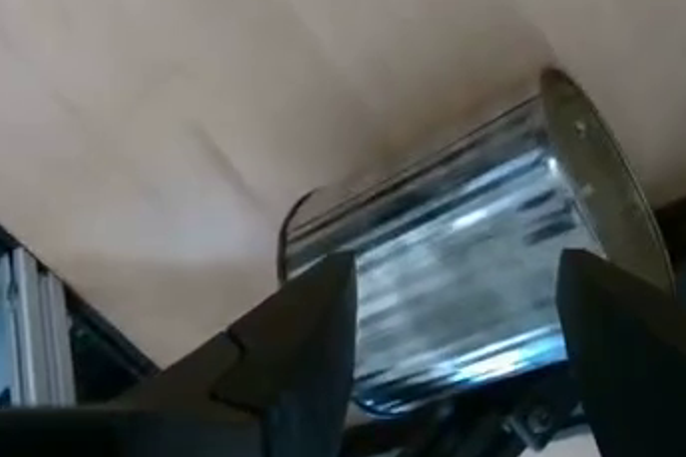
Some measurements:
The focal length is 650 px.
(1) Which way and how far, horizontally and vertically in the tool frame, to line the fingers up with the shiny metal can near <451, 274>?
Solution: You'd move 4 millimetres to the right and 27 millimetres down.
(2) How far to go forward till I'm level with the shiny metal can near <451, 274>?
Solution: Around 49 millimetres to go.
